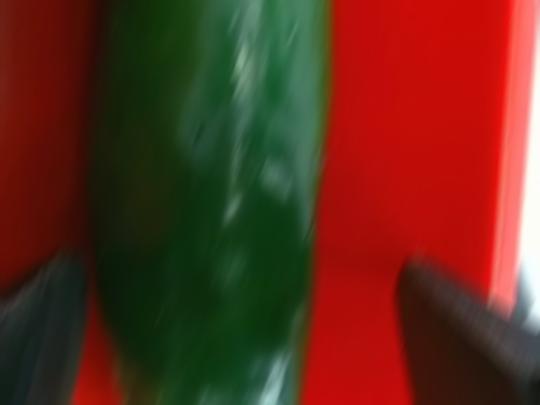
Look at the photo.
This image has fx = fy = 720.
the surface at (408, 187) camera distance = 14.7 centimetres
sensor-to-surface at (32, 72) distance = 12.9 centimetres
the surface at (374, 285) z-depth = 15.5 centimetres
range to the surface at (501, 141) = 13.2 centimetres
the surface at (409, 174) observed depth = 14.6 centimetres
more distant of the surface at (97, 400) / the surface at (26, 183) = The surface at (97, 400)
